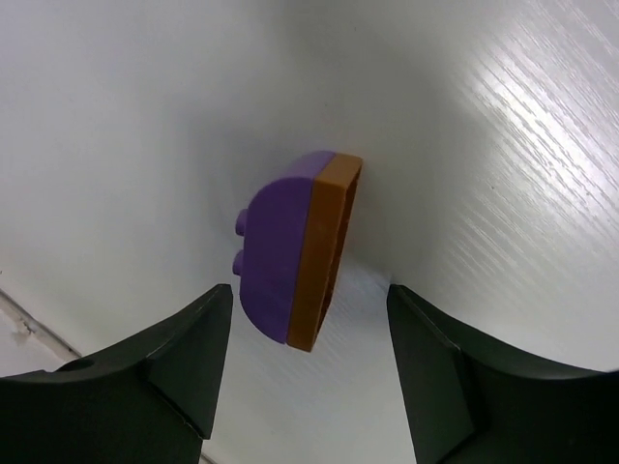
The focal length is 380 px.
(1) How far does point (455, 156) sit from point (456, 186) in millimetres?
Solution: 10 mm or so.
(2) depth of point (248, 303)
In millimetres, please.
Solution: The depth is 129 mm.
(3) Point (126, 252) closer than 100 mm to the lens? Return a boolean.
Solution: False
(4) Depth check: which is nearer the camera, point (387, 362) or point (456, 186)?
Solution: Point (456, 186) is in front.
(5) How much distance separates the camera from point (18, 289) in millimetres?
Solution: The depth is 208 mm.
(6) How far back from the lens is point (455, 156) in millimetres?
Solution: 122 mm, roughly.
